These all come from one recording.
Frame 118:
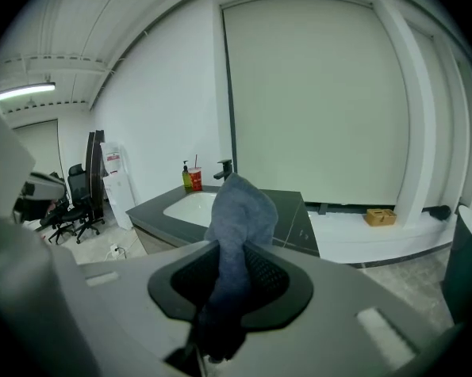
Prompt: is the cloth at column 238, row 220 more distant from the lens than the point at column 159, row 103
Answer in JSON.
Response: {"estimate": false}

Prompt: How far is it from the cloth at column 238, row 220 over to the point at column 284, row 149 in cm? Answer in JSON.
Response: {"estimate_cm": 84.5}

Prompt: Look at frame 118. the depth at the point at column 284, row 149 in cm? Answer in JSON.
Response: {"estimate_cm": 80.5}

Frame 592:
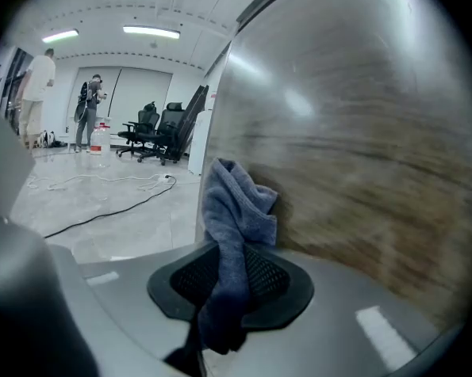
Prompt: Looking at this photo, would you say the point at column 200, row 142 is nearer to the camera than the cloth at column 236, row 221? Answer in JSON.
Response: {"estimate": false}

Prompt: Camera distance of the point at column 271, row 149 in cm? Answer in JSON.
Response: {"estimate_cm": 8.9}

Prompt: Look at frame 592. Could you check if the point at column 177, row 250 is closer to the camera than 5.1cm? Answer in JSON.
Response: {"estimate": false}

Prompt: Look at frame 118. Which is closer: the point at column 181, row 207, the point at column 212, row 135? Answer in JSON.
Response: {"estimate": "point at column 181, row 207"}

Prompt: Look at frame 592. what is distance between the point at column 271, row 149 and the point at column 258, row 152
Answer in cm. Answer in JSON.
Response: {"estimate_cm": 1.6}

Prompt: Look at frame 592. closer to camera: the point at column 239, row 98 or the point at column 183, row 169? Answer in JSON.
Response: {"estimate": "point at column 239, row 98"}

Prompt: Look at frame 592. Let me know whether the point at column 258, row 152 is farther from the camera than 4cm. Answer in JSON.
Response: {"estimate": true}

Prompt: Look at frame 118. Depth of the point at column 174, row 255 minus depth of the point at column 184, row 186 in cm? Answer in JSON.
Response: {"estimate_cm": -71.6}

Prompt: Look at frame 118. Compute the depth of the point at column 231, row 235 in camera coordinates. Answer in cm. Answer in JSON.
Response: {"estimate_cm": 10.0}

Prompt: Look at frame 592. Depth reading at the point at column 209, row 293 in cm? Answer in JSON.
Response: {"estimate_cm": 8.6}

